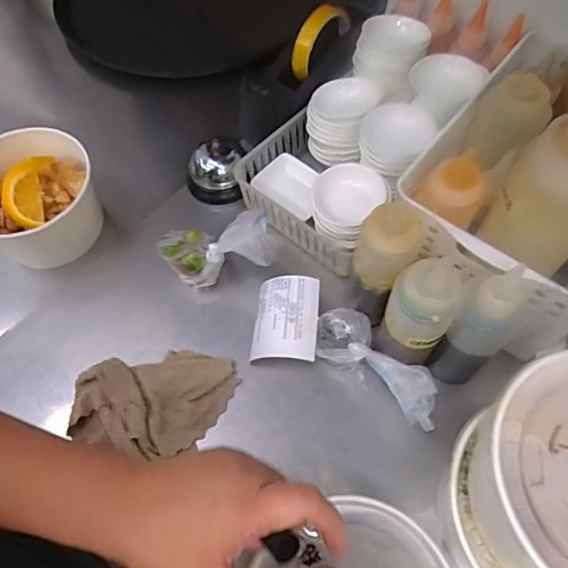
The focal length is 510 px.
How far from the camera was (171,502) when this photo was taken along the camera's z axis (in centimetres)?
28.6

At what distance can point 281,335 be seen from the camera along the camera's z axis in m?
0.464

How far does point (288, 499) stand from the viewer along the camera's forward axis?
0.935ft

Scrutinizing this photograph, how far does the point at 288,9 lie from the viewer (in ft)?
2.952

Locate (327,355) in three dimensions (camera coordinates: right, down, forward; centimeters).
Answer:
(3.9, 6.3, 45.9)

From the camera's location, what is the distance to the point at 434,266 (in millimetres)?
346

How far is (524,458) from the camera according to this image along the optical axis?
274 mm

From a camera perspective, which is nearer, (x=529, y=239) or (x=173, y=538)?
(x=173, y=538)

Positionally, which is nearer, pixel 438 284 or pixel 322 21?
pixel 438 284

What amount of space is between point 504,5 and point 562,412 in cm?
40.0

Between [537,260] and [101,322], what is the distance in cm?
40.8

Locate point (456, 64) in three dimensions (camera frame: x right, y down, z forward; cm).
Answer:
(17.1, -21.7, 49.7)

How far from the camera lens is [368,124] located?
1.611 ft

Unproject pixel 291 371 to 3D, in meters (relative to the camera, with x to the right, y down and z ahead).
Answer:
(0.007, 0.082, 0.486)

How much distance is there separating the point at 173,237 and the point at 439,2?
0.366m

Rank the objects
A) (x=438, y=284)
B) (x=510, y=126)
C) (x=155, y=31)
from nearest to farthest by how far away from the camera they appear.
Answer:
(x=438, y=284) < (x=510, y=126) < (x=155, y=31)

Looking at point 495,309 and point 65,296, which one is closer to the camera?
point 495,309

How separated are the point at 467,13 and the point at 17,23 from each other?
67.8cm

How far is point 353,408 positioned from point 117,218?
13.08 inches

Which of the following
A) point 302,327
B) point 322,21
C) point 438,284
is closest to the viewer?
point 438,284

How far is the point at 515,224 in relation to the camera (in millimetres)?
362

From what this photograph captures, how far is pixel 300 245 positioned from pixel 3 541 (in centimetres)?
34.9

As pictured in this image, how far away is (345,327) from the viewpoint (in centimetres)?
47.9
